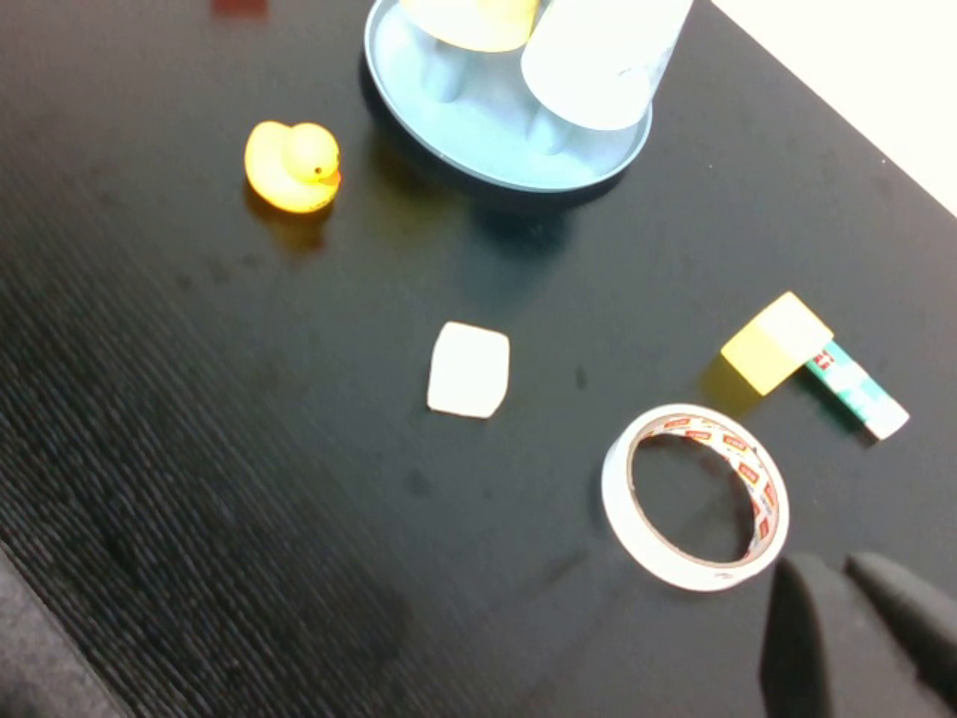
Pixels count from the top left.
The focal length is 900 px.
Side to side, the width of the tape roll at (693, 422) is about 4 inches.
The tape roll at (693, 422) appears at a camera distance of 19 inches.
